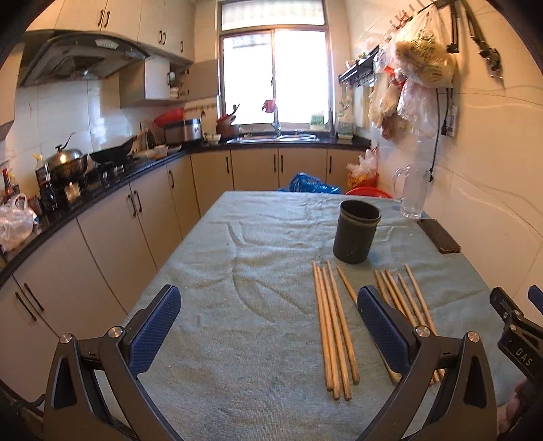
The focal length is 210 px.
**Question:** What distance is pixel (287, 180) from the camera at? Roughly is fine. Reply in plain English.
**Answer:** I'd say 63 in.

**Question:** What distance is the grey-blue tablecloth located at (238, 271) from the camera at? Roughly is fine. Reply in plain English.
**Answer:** I'd say 14 in.

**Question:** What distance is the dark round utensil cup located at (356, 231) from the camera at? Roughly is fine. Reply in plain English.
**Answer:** I'd say 13 in.

